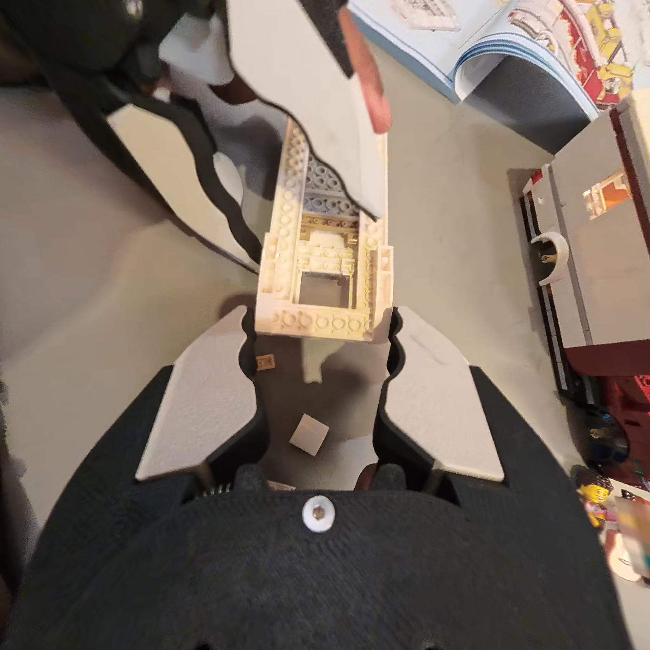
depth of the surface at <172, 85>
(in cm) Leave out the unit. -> 12.8
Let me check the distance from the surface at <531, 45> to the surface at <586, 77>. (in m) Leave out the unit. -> 0.040
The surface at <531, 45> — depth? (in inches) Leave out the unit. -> 6.2
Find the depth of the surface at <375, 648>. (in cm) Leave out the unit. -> 3.6
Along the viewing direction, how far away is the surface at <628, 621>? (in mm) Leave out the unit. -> 145
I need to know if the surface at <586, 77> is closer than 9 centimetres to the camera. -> no
